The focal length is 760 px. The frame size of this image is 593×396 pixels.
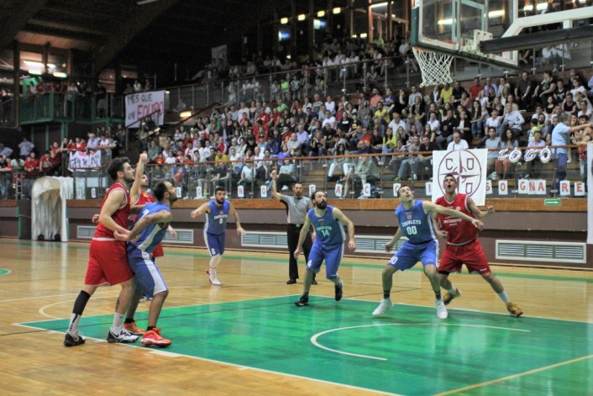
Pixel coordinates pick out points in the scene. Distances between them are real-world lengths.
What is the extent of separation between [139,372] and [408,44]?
25.7 meters

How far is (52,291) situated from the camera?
48.3 ft

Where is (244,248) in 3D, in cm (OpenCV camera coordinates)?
(-180, 173, 2600)

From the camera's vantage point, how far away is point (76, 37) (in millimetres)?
42531

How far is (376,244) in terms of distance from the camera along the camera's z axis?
22469 millimetres

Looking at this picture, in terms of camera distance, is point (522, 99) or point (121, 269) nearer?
point (121, 269)

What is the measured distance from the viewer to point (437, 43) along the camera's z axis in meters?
12.7

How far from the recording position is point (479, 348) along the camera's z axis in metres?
8.95

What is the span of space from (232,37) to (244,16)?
1.40 meters

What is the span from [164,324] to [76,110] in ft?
104

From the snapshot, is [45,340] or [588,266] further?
[588,266]

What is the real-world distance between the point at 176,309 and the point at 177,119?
2656 cm

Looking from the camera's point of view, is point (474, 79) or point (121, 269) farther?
point (474, 79)

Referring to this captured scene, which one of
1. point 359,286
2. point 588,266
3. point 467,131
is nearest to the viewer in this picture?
point 359,286

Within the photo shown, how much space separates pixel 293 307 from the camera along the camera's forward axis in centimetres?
1262

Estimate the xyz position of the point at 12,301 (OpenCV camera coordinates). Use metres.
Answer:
(-4.95, 1.80, 13.18)

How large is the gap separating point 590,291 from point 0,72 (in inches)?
1398

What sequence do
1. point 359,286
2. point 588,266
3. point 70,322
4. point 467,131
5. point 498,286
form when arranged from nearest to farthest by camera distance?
point 70,322, point 498,286, point 359,286, point 588,266, point 467,131

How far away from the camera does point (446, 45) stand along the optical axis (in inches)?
504

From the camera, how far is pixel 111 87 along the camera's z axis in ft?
147

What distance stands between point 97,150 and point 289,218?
1725cm

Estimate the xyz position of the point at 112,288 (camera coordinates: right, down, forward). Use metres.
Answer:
(-3.72, 1.83, 15.29)

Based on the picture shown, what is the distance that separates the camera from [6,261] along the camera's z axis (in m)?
21.8
